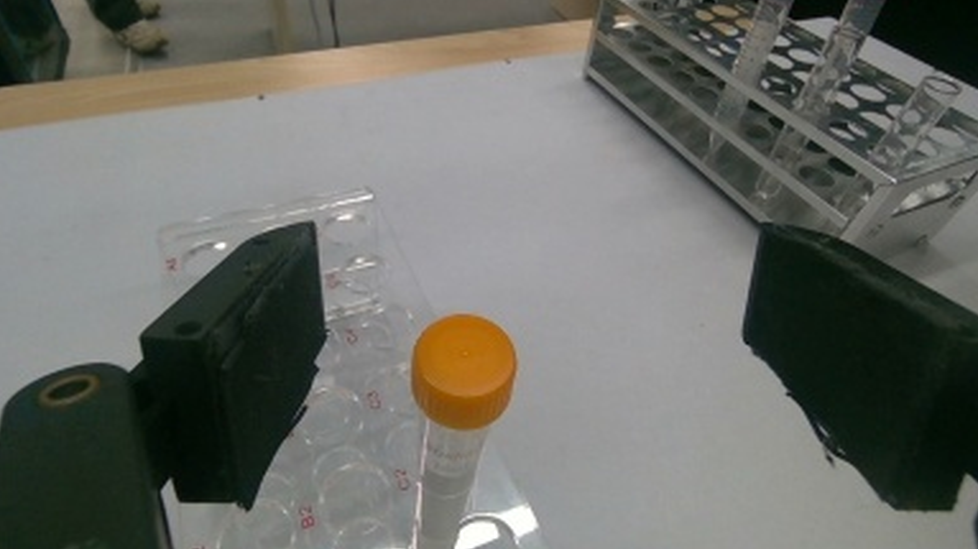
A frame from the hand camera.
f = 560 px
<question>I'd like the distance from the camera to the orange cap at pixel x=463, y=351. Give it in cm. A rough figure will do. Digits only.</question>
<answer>11</answer>
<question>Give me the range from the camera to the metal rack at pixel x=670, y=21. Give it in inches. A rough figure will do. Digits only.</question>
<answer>15</answer>
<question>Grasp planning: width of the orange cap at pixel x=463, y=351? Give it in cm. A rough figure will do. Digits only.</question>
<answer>2</answer>
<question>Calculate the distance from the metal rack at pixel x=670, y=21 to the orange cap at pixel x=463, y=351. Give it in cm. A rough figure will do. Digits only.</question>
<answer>34</answer>
